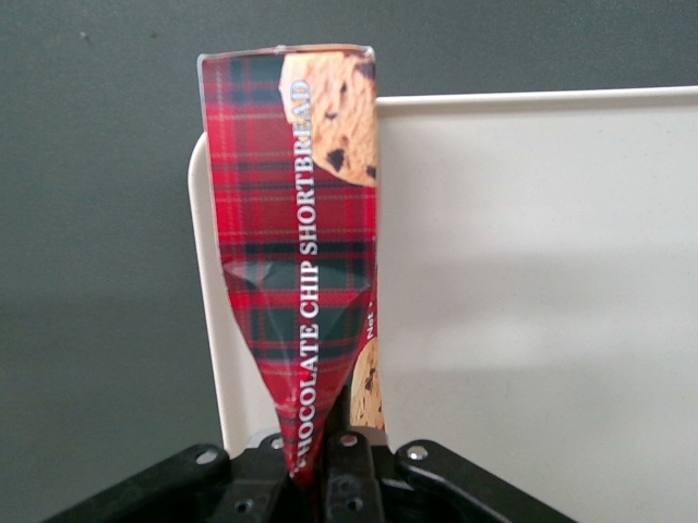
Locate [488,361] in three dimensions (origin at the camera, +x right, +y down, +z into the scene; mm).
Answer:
(67, 47, 209)

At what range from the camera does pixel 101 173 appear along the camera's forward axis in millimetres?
187

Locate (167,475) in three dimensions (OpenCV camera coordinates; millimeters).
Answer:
(-45, 50, 101)

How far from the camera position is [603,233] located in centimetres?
19.3

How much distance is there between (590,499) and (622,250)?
14.0 cm

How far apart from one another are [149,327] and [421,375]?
13.5 centimetres

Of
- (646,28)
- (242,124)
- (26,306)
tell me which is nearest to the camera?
(242,124)

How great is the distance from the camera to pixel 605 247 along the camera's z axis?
195mm

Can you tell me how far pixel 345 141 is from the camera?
0.325 feet

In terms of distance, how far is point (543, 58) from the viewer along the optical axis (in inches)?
6.94

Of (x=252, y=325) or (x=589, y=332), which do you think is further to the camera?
(x=589, y=332)

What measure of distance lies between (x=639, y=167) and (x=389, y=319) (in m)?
0.130

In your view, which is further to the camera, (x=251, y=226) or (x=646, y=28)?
(x=646, y=28)

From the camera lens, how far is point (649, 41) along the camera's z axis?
175mm

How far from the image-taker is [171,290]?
0.201 meters

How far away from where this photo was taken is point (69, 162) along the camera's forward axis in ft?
0.610

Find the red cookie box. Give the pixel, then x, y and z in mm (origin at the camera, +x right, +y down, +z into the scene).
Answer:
[301,289], at (-12, 5, 103)

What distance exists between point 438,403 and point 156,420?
0.146m
